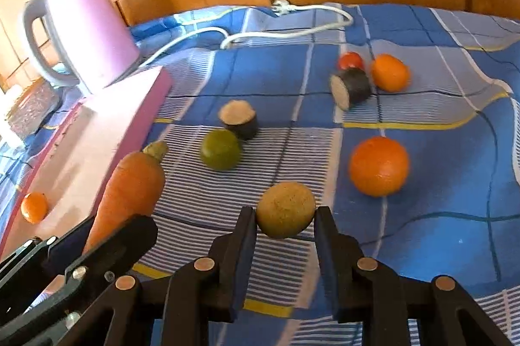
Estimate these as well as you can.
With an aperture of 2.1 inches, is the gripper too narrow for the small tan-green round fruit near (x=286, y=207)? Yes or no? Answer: no
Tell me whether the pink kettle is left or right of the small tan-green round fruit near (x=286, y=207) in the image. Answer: left
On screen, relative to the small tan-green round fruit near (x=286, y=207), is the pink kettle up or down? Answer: up
